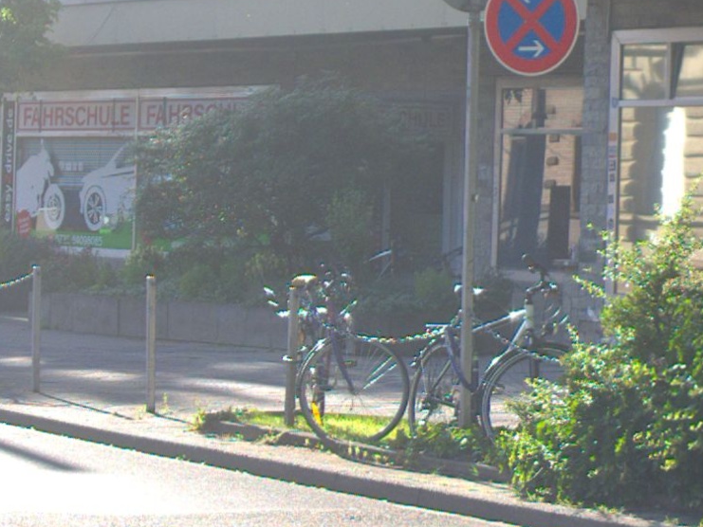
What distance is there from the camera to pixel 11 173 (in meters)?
50.7

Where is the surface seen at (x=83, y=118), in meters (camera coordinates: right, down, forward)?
(-4.00, -2.14, 48.31)

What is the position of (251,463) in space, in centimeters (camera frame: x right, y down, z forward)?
(-60, 119, 1947)

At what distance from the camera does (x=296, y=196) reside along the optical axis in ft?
110

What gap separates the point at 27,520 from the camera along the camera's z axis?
15.5m

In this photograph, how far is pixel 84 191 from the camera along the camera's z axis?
48.3 m

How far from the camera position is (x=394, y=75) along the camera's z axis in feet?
136

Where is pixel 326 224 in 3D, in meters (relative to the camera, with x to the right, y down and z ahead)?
(-0.27, -0.42, 35.03)

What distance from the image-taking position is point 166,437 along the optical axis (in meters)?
20.8

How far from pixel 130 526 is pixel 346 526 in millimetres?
1091

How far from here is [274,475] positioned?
61.9ft

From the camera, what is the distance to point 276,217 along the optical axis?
3306 centimetres

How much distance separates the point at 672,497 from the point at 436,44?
81.8 feet

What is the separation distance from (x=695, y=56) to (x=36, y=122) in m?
23.1

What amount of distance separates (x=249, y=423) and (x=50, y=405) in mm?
2914

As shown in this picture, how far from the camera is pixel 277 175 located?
33.1 meters
